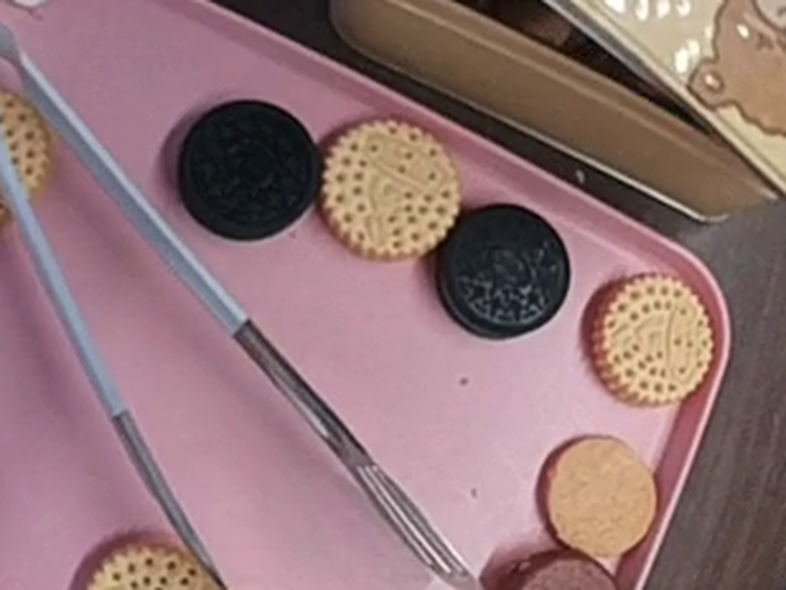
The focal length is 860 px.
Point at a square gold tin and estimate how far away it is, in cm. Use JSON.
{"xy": [515, 75], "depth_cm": 27.3}
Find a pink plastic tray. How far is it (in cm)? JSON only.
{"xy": [540, 392], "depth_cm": 29.5}
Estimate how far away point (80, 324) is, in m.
0.252
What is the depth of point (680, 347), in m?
0.297
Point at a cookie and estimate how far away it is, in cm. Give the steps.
Position in the image: (393, 186)
Edges: (391, 120), (391, 260)
Apparent size = 260 - 120 = 140 px
True size ≈ 4.8 cm
Depth = focal length × true size / apparent size = 860 × 4.8 / 140 = 29.5 cm
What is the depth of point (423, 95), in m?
0.305
